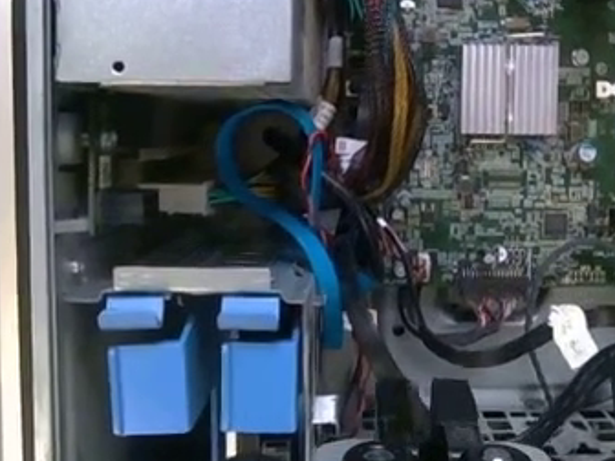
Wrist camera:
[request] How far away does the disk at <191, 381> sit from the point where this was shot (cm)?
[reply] Somewhere near 21.5 cm.
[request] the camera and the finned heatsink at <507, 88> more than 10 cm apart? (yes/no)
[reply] yes
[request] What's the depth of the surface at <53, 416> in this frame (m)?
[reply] The camera is 0.203 m from the surface at <53, 416>.
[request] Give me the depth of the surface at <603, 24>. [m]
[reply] It's 0.316 m away.
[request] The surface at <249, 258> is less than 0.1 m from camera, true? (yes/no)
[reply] no
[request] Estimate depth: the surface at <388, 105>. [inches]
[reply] Roughly 9.9 in from the viewpoint.
